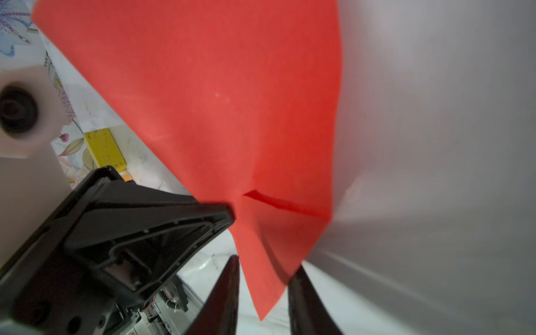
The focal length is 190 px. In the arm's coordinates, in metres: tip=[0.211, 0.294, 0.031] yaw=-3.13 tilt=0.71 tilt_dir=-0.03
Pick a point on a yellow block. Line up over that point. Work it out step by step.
Yellow block: pixel (101, 144)
Spot straight below the gripper: (273, 249)
Offset right in the picture ≈ -0.293 m
Offset up in the picture ≈ -0.013 m (measured parallel to the ground, though from here the point appears above the landing spot)
Picture right, in the arm's axes = (cos(yaw), sin(yaw)) = (cos(-3.13), sin(-3.13)) = (-1.000, -0.012)
Picture up, in the arm's axes = (-sin(yaw), cos(yaw)) = (0.012, -1.000)
Move = offset right · picture right + offset up · picture up = -0.293 · (-1.000, -0.012) + (-0.013) · (0.012, -1.000) = (0.293, 0.017) m
New position = tip + move = (0.211, 0.294) + (0.293, 0.017) = (0.504, 0.311) m
Length of the move = √(0.293² + 0.017²) = 0.293 m
Lined up before moving (within 0.02 m)? 0.293 ≥ 0.02, so no
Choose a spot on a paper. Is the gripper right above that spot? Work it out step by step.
Paper: pixel (218, 76)
Spot straight below the gripper: (273, 249)
Offset right in the picture ≈ -0.010 m
Offset up in the picture ≈ 0.082 m
Picture right, in the arm's axes = (cos(yaw), sin(yaw)) = (cos(-3.13), sin(-3.13)) = (-1.000, -0.012)
Picture up, in the arm's axes = (-sin(yaw), cos(yaw)) = (0.012, -1.000)
Move = offset right · picture right + offset up · picture up = -0.010 · (-1.000, -0.012) + 0.082 · (0.012, -1.000) = (0.011, -0.082) m
New position = tip + move = (0.211, 0.294) + (0.011, -0.082) = (0.222, 0.212) m
Length of the move = √(0.011² + (-0.082)²) = 0.083 m
Lined up (within 0.02 m)? 0.083 ≥ 0.02, so no
